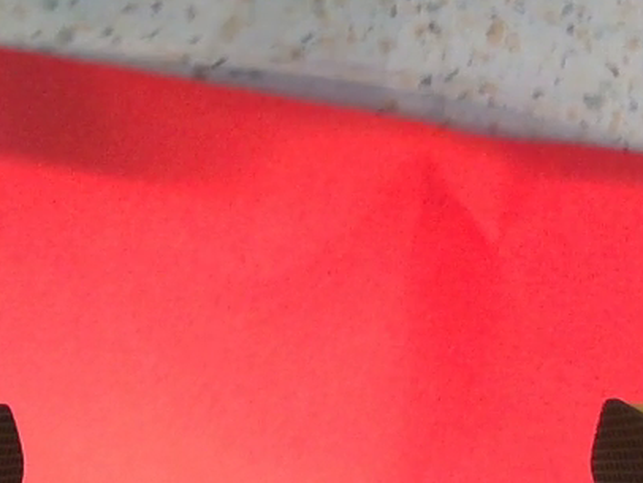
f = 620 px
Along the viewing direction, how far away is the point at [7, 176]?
5 in
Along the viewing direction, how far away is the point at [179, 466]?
6 in
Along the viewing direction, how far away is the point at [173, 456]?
6 in
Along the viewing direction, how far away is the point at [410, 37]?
5 in
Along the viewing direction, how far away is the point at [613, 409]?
4 in
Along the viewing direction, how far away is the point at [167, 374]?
6 in
